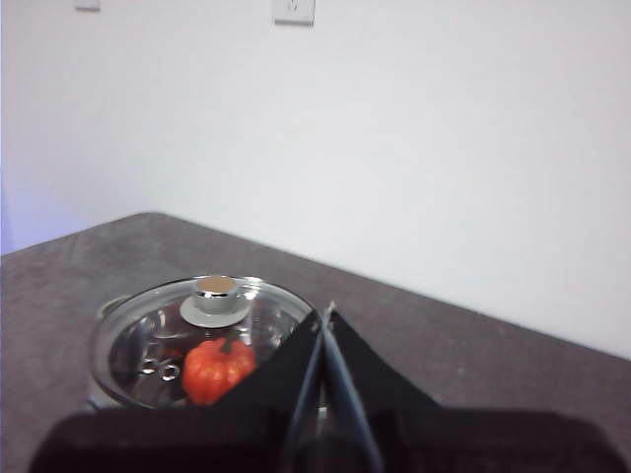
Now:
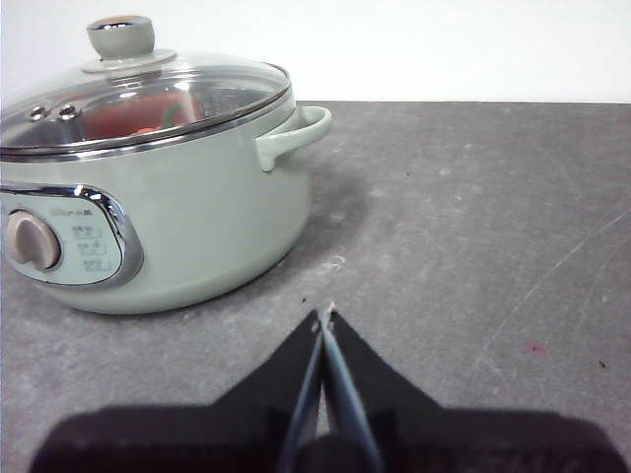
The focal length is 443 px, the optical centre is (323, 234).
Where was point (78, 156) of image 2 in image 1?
hidden
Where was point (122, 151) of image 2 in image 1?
hidden
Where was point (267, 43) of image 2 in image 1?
[315, 215]
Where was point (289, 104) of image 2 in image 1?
hidden
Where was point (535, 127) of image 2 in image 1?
[524, 360]
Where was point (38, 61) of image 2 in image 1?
[119, 172]
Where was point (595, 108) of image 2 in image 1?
[579, 349]
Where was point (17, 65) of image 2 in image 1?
[99, 169]
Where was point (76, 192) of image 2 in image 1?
hidden
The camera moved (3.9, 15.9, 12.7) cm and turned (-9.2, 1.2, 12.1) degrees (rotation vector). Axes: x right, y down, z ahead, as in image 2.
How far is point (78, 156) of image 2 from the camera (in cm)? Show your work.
Same point in image 1: hidden, so can't triangulate
Estimated depth ≈ 25.4 cm
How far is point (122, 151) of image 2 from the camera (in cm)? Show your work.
Same point in image 1: hidden, so can't triangulate
Estimated depth ≈ 25.6 cm
